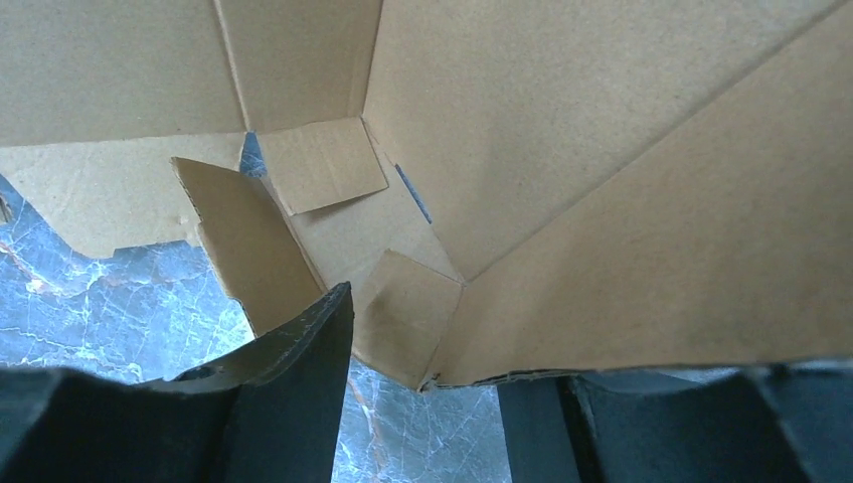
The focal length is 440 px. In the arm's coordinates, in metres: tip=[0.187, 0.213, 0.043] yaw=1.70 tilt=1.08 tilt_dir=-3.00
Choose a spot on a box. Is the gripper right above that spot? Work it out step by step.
Box: at (428, 110)
Spot straight below the gripper: (421, 296)
Gap right in the image ≈ 0.003 m
Gap up in the image ≈ 0.063 m
Image right, in the arm's axes = (cos(yaw), sin(yaw)) = (cos(1.70), sin(1.70)) = (-0.129, 0.992)
Image up, in the arm's axes = (-sin(yaw), cos(yaw)) = (-0.992, -0.129)
Move = gap right × image right + gap up × image up = 0.003 × (-0.129, 0.992) + 0.063 × (-0.992, -0.129) = (-0.063, -0.005) m
Goal = tip + move = (0.187, 0.213) + (-0.063, -0.005) = (0.124, 0.208) m
Distance to move = √((-0.063)² + (-0.005)²) = 0.063 m
Lined up (within 0.02 m)? 0.063 ≥ 0.02, so no
